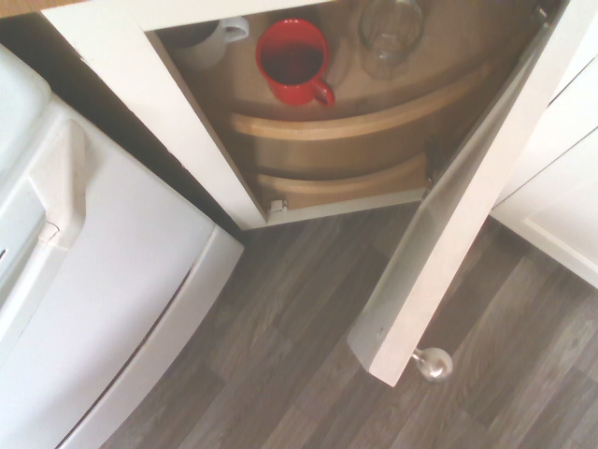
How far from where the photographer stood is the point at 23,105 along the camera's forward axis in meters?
0.43

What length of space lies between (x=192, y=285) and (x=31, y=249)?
397 mm

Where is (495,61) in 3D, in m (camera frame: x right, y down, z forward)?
(0.247, -0.201, 0.723)

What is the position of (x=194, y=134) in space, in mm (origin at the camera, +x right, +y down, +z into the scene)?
(-107, -86, 572)

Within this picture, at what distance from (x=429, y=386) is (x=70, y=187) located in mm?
817

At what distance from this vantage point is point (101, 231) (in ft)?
1.90

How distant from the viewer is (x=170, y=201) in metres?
0.69

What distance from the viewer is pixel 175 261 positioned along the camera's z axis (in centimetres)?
78.3

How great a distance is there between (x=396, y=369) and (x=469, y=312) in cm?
80.4

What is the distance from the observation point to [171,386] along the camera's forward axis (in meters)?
1.12

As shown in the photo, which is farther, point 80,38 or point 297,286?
point 297,286

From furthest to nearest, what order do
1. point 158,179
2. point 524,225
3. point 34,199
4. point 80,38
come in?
point 524,225 → point 158,179 → point 34,199 → point 80,38

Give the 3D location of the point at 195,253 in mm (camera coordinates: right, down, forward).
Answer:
(-155, 49, 837)

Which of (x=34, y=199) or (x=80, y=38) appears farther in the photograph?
(x=34, y=199)

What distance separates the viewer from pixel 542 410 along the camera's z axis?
1.06 metres

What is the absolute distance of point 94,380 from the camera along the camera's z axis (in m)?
0.75

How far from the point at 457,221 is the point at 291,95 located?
418 millimetres

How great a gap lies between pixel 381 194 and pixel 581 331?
458 mm

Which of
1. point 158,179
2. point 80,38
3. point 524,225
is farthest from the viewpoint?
point 524,225

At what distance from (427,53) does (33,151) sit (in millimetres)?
502

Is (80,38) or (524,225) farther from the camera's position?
(524,225)

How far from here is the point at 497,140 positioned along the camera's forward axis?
35.6 centimetres

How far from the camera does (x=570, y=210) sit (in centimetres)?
84.8
